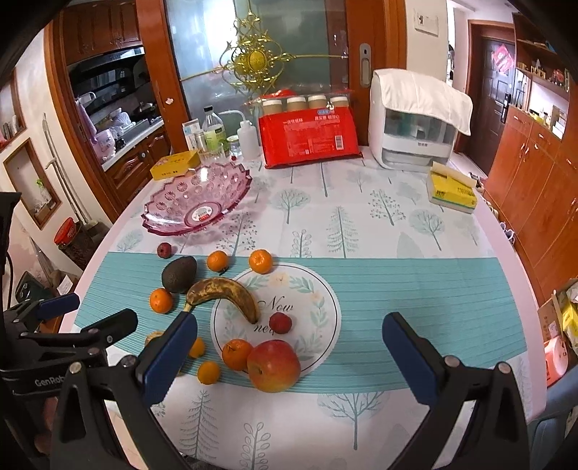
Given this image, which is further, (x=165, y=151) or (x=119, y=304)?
(x=165, y=151)

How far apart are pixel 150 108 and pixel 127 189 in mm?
886

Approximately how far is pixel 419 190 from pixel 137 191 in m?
1.773

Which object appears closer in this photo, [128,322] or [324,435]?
[128,322]

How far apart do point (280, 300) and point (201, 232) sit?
0.825ft

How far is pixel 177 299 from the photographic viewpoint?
35.9 cm

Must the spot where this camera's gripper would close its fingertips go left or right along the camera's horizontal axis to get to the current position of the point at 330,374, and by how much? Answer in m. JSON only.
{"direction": "right", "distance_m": 0.054}

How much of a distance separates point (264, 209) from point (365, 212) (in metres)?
0.227

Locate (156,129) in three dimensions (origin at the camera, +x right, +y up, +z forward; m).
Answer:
(-1.152, 1.028, 1.445)

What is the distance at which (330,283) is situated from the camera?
359 millimetres

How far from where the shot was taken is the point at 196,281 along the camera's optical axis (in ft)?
1.262

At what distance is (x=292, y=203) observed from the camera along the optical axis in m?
0.506

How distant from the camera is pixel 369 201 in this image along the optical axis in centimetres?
48.8

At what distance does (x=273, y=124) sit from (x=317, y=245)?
14.50 inches

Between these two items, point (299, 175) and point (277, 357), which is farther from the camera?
point (299, 175)

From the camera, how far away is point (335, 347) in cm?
28.8

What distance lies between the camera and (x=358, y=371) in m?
0.260

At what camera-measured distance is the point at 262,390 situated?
228 millimetres

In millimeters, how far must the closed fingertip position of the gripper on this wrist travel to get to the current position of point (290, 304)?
217

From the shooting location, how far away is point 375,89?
44.7 centimetres

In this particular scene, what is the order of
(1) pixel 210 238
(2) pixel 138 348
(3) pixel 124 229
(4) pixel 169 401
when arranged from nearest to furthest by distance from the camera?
(4) pixel 169 401, (2) pixel 138 348, (1) pixel 210 238, (3) pixel 124 229

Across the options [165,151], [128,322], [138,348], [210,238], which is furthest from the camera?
[165,151]

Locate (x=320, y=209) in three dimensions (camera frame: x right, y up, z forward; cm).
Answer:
(6.9, 8.7, 48.2)

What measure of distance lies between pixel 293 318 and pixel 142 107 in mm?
2286

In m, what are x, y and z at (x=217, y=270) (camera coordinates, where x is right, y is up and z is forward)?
(-0.129, -0.039, 0.379)

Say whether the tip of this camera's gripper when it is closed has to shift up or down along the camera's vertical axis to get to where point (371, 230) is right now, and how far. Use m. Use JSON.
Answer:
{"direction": "up", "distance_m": 0.073}

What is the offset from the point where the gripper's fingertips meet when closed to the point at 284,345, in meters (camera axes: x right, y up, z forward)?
(-0.008, -0.080, 0.120)
